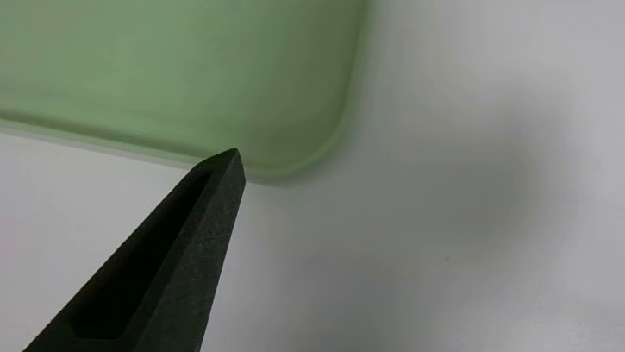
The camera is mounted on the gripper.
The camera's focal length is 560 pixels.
The straight-line distance between the surface at (259, 319) and the surface at (546, 131) is 6 inches.
The camera is separated from the surface at (404, 228) by 9 inches.
The surface at (341, 66) lies at roughly 9 inches from the camera.
Looking through the camera, the surface at (210, 335) is about 10 inches away.
Looking through the camera, the surface at (259, 319) is about 9 inches away.
